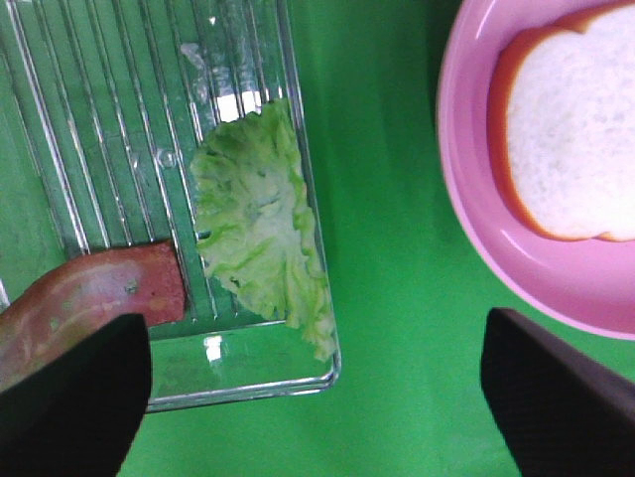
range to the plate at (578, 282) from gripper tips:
16.5 centimetres
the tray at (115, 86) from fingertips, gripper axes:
8.7 centimetres to the left, 4.9 centimetres up and 12.5 centimetres forward
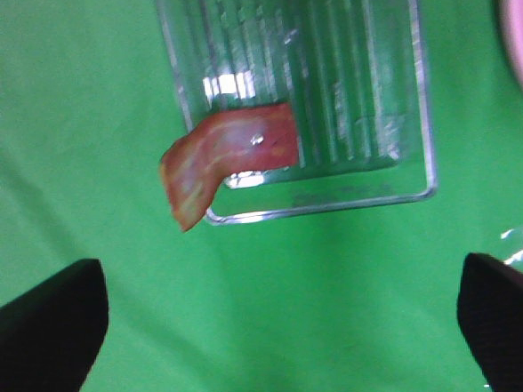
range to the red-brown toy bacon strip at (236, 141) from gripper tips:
17.0 centimetres
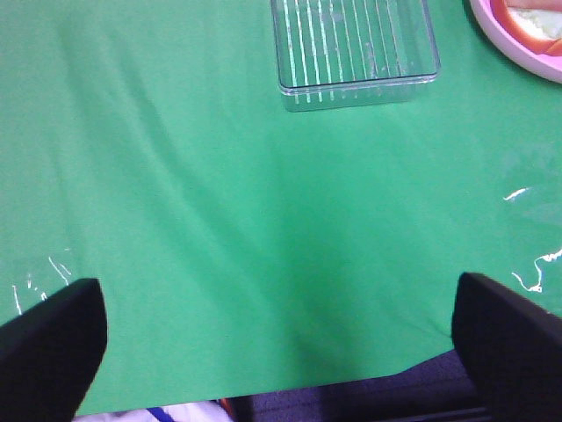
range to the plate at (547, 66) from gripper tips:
37.0 centimetres
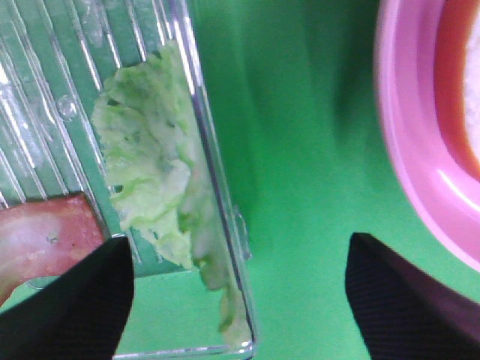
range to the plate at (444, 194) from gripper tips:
8.8 centimetres
